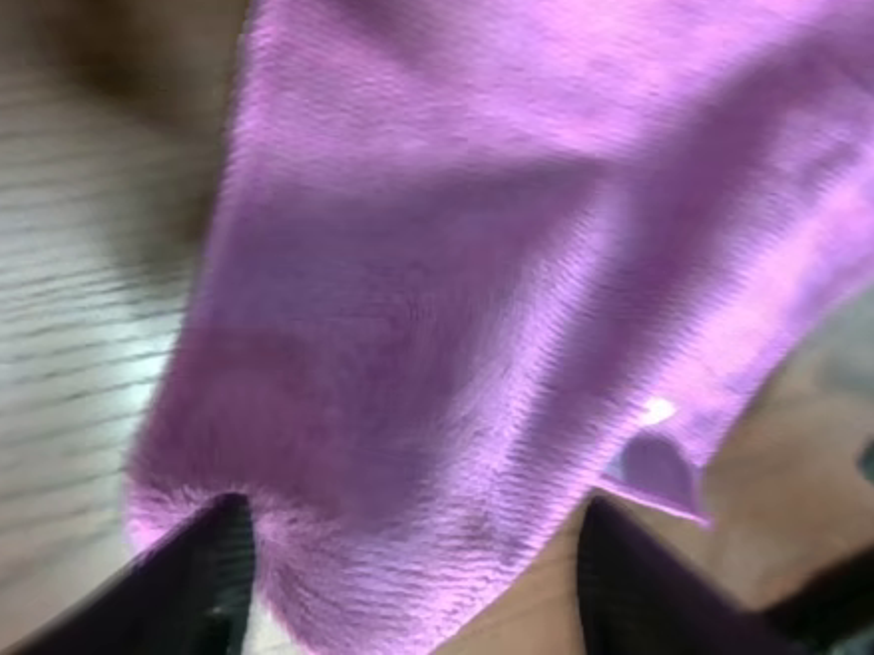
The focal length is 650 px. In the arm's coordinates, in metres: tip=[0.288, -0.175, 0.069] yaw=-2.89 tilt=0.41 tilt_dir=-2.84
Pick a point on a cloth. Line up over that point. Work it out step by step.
Cloth: pixel (600, 144)
Where the gripper would land: (295, 333)
Offset right in the image ≈ 0.090 m
Offset up in the image ≈ 0.035 m
Image right, in the arm's axes = (cos(yaw), sin(yaw)) = (cos(-2.89), sin(-2.89)) = (-0.969, -0.249)
Image up, in the arm's axes = (-sin(yaw), cos(yaw)) = (0.249, -0.969)
Move = offset right × image right + offset up × image up = 0.090 × (-0.969, -0.249) + 0.035 × (0.249, -0.969) = (-0.078, -0.056) m
Target = tip + move = (0.288, -0.175) + (-0.078, -0.056) = (0.210, -0.231) m
Length of the move = √((-0.078)² + (-0.056)²) = 0.096 m
Lined up before the move (within 0.02 m)? 0.096 ≥ 0.02, so no
